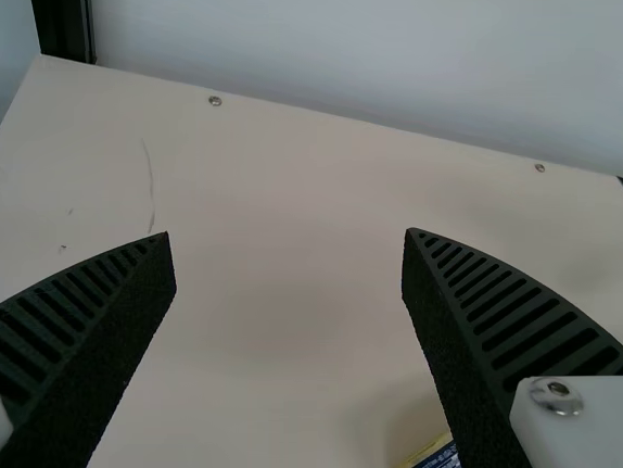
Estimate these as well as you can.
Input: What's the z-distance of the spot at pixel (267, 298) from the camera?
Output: The depth is 331 mm.
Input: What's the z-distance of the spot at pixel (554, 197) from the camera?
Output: The depth is 553 mm.
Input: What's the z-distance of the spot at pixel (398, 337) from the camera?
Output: The depth is 348 mm.
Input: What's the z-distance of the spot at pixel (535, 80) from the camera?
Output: The depth is 538 mm.
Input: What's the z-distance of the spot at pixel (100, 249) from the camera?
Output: The depth is 309 mm.
